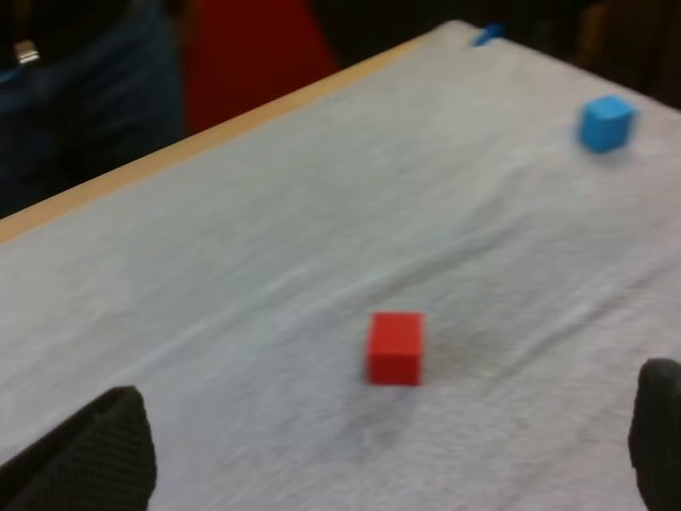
What's the camera's distance to pixel (x=299, y=71)?
Answer: about 1176 mm
Distance, the blue cube near (x=607, y=121) to the red cube near (x=394, y=347)?
Answer: about 354 mm
Check whether the distance from the camera to pixel (x=605, y=473) exceeds 1000 mm. (yes/no)
Answer: no
Is it the blue cube near (x=607, y=121) or the red cube near (x=394, y=347) that's farther from the camera?
Answer: the blue cube
How far away does pixel (x=15, y=418) sit from the point where this was shot?
Answer: about 497 mm
Going by depth from the camera, is pixel (x=432, y=194) the nearer one relative to pixel (x=194, y=128)? (yes/no)
Answer: yes
I want to know how far pixel (x=505, y=277) is from the camera.
Answer: about 558 mm
